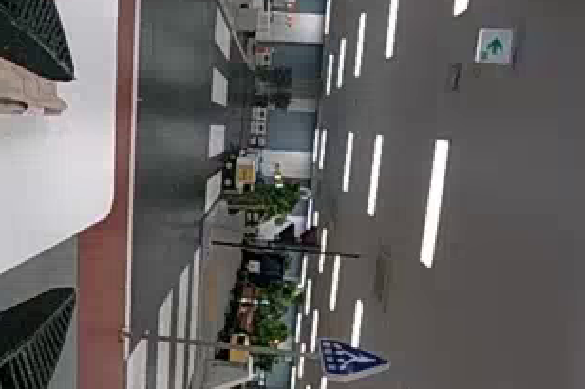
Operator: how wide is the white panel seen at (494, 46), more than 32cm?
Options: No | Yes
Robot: No
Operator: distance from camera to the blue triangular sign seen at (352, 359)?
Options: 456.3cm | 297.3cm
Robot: 297.3cm
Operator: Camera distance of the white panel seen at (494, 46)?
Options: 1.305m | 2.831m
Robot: 2.831m
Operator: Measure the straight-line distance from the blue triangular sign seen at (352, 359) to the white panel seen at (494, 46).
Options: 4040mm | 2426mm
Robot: 2426mm
